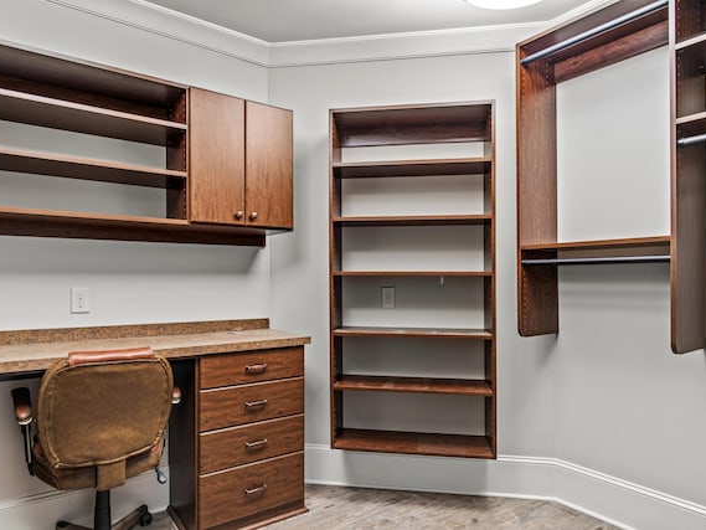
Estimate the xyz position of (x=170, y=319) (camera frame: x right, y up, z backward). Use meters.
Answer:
(-0.95, -0.29, -2.65)

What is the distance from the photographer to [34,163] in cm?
208

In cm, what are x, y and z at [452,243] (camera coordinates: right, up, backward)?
(56, 12, -287)

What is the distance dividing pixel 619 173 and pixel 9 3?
114 inches

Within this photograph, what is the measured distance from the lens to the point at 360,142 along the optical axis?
9.70 ft

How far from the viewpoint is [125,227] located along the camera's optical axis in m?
2.50

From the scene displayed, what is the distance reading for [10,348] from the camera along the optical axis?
2.10 m

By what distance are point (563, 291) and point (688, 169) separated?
91 cm

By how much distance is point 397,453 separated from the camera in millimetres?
2689

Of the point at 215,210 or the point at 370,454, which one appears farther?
the point at 370,454

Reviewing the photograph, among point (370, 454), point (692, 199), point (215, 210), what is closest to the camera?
point (692, 199)

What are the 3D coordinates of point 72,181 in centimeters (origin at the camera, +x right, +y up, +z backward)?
(-131, 39, -237)

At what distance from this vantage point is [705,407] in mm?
2112

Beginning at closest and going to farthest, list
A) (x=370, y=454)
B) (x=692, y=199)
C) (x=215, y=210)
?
(x=692, y=199)
(x=215, y=210)
(x=370, y=454)

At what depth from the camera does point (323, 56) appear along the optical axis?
2975 mm

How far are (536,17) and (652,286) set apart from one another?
1510mm

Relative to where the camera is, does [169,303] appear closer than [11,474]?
No

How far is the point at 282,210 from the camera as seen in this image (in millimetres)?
2655

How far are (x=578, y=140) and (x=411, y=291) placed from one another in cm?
117

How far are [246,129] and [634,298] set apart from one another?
2024mm

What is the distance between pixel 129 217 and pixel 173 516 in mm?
1460

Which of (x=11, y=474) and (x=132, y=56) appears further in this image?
(x=132, y=56)

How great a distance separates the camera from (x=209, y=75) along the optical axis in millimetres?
2835
